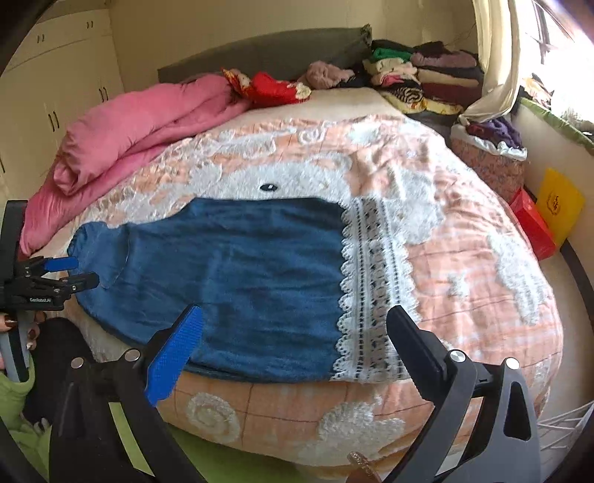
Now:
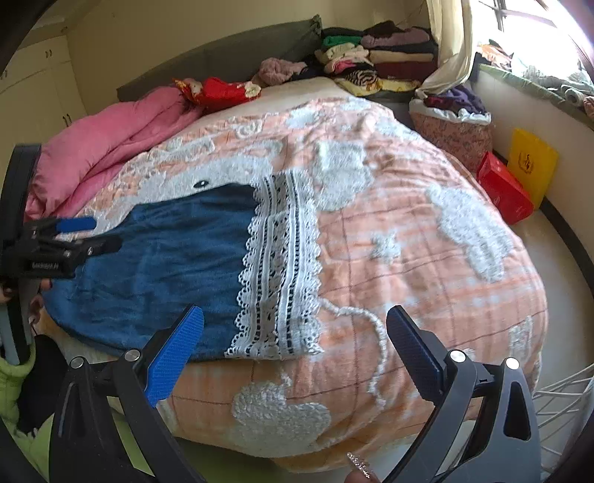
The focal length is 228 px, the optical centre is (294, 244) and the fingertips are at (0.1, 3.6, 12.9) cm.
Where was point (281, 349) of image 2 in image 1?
[392, 375]
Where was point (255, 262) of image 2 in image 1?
[355, 288]
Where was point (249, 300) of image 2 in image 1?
[350, 326]
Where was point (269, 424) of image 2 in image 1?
[349, 438]
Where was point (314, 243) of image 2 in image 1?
[409, 278]
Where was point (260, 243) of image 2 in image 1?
[357, 269]
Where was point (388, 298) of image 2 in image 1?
[460, 331]
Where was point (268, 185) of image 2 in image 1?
[358, 208]
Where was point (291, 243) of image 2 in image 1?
[391, 276]
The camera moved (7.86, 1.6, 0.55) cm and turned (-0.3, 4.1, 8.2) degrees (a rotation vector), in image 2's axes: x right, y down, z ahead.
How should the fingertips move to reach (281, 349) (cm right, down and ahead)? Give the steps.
Same point in image 1: (392, 375)
Lens distortion: too large to triangulate
Depth by eye: about 12.9 cm
Right of the camera: about -0.8 cm
Down from the camera: about 6.4 cm
Offset = (right, down, depth) - fingertips = (-0.8, 6.4, 12.9) - (0.1, 3.6, 12.9) = (-0.9, 2.8, 0.0) cm
Between the fingers? no
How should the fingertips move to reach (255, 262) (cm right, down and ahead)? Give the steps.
Same point in image 1: (355, 288)
Lens distortion: small
Corrected for the turn = (355, 288) rotated by (0.3, -4.1, -8.2) degrees = (343, 278)
Disparity in x = 343 - 255 = 88 px
Pixels from centre = 343 - 294 = 49 px
Depth = (focal length * move right - pixels from centre * move ahead) / disparity = (228 * 7.86 - 49 * 0.55) / 88 = (1792.08 - 26.95) / 88 = 1765.13 / 88 = 20.1 cm
Right of the camera = (x - centre x) * depth / focal length = (255 - 294) * 20.1 / 228 = -3.4 cm
Down from the camera = (y - centre y) * depth / focal length = (262 - 244) * 20.1 / 228 = 1.6 cm
Offset = (right, down, depth) - fingertips = (-3.4, 1.6, 20.1) - (0.1, 3.6, 12.9) = (-3.5, -2.0, 7.2) cm
Between the fingers? no
